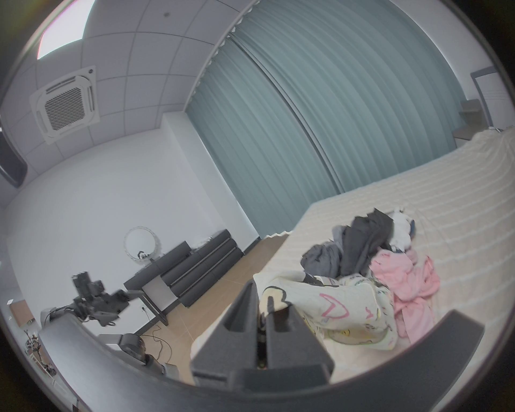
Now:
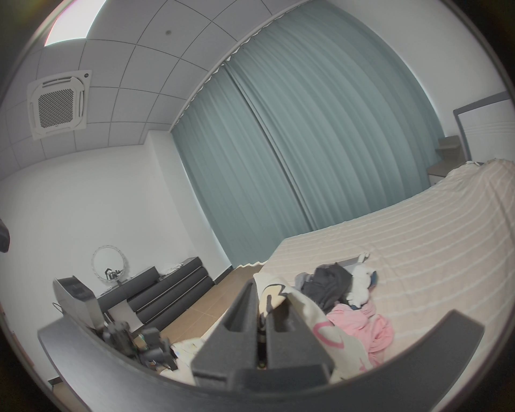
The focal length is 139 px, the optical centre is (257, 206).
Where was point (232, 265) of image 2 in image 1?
[260, 236]
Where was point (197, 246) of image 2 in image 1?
[224, 218]
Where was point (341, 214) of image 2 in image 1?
[369, 176]
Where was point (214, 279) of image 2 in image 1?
[243, 250]
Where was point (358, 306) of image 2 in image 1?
[402, 250]
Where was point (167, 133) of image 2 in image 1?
[182, 113]
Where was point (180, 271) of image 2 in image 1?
[210, 244]
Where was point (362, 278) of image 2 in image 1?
[403, 224]
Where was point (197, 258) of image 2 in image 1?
[225, 231]
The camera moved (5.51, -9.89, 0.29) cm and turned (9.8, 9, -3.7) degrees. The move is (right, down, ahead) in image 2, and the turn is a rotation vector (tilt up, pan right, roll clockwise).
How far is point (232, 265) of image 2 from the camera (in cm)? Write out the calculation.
Match in image 1: (260, 236)
Lens distortion: small
With the camera's turn undone = (260, 236) rotated by (-9.8, -9, 3.7) degrees = (235, 262)
Parallax in x = 235 − 232 = 3 px, too small to triangulate
Depth by eye ≈ 240.1 cm
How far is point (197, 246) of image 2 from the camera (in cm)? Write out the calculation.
Match in image 1: (224, 218)
Lens distortion: small
With the camera's turn undone = (224, 218) rotated by (-9.8, -9, 3.7) degrees = (197, 241)
Parallax in y = 241 − 246 = -5 px, too small to triangulate
Depth by eye ≈ 203.9 cm
